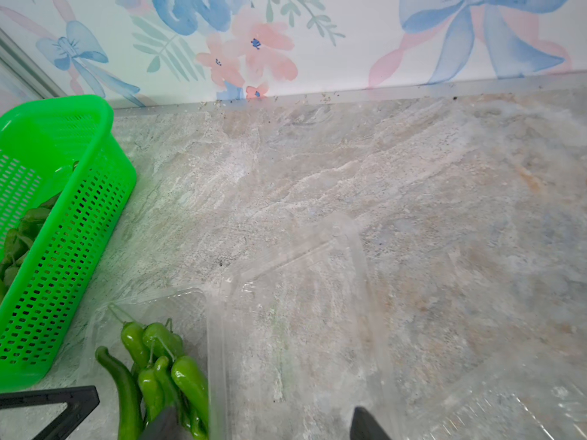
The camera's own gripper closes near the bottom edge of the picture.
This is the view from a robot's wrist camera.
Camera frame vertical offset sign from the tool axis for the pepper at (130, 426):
down
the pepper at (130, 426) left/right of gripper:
left
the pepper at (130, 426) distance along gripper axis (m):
0.10
